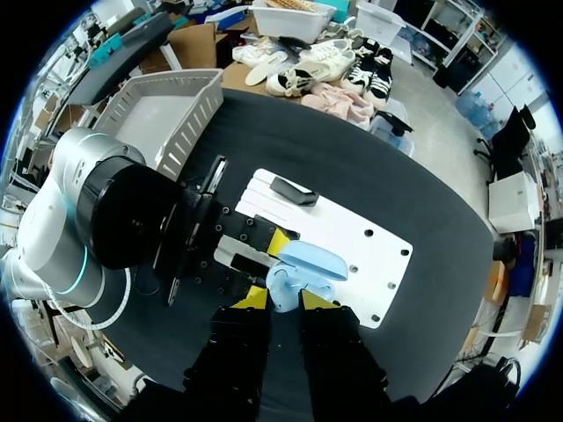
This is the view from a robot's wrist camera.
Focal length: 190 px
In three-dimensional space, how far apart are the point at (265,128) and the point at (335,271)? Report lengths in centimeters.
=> 28.6 cm
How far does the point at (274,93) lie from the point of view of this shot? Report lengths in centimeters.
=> 56.9 cm
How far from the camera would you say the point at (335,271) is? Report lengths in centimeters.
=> 10.8 cm
